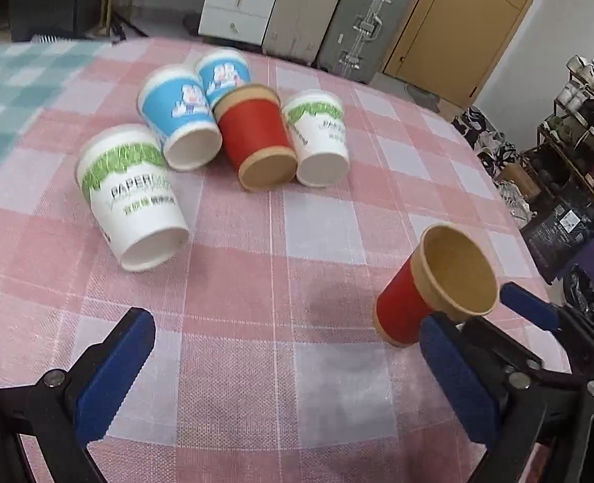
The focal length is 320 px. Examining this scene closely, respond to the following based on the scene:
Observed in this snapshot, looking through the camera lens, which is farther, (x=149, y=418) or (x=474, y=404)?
(x=149, y=418)

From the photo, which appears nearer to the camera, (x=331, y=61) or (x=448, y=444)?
(x=448, y=444)

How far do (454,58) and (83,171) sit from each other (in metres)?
2.636

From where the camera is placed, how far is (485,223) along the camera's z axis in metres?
0.409

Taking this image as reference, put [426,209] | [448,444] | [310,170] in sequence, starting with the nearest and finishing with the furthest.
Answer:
1. [448,444]
2. [310,170]
3. [426,209]

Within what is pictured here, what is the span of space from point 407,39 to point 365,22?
0.772m

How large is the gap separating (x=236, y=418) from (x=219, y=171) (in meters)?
0.218

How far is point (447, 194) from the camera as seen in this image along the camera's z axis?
1.358 feet

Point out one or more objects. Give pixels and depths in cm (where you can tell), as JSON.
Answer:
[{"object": "teal checked cloth", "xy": [11, 71]}, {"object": "white-green cup", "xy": [135, 200], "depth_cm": 17.6}]

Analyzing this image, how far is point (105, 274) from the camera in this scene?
198 millimetres

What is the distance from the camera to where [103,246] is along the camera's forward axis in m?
0.210

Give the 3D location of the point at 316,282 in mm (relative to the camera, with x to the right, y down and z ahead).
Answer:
(16, 33, 257)

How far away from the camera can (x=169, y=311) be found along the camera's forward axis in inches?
7.96

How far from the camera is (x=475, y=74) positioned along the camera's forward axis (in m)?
2.064

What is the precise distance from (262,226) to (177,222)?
94 millimetres

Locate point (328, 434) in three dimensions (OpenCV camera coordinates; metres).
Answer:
(0.022, 0.132, 0.186)

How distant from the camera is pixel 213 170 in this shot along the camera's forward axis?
0.293 m

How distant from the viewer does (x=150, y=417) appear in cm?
15.7
